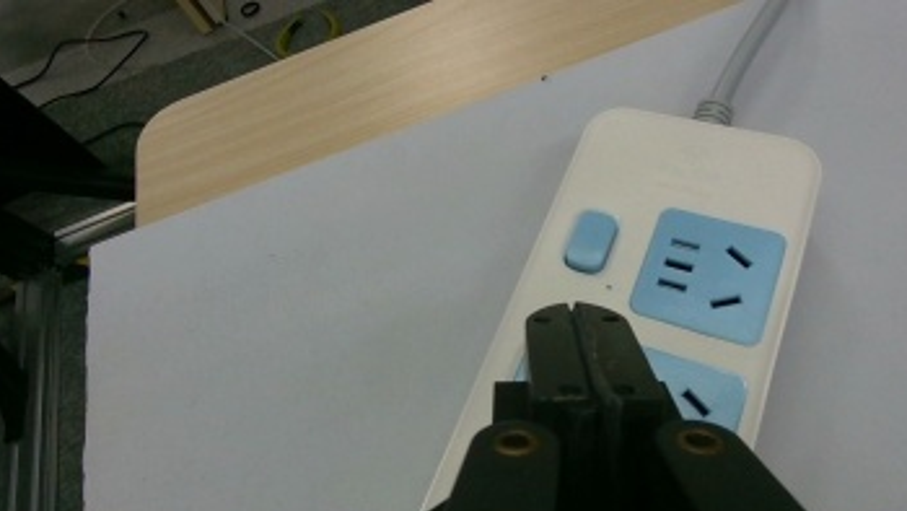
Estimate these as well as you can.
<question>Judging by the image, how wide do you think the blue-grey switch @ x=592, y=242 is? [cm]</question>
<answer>1.2 centimeters.</answer>
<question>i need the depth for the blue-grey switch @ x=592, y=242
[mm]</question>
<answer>157 millimeters.</answer>
